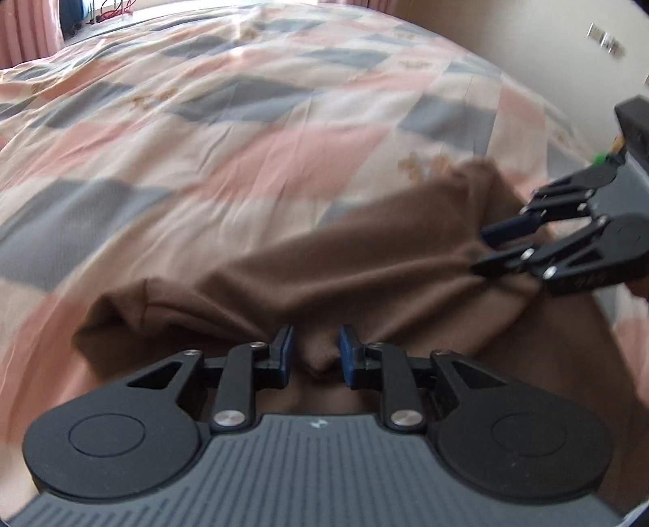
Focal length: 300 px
Input: farther from camera: the surface at <374, 278> or the surface at <296, 60>?
Output: the surface at <296, 60>
Input: Where along the depth axis is the surface at <322, 400>, counting from the camera in cm? No need to be exact.
Output: 13 centimetres
Input: How far off is the surface at <392, 249> from whoever took this picture in cm? No need to be exact.
Output: 19 centimetres
Input: Between the surface at <167, 269> and the surface at <460, 187>, which is further from where the shot was taken?
Output: the surface at <460, 187>
Input: Tell me the distance between the camera and the surface at <386, 23>. Use cm. No need to be exact.
Output: 78 centimetres
Input: Please determine how far apart the surface at <374, 278> and the surface at <322, 400> are. Use cm. No need to be exact.
Output: 8 centimetres
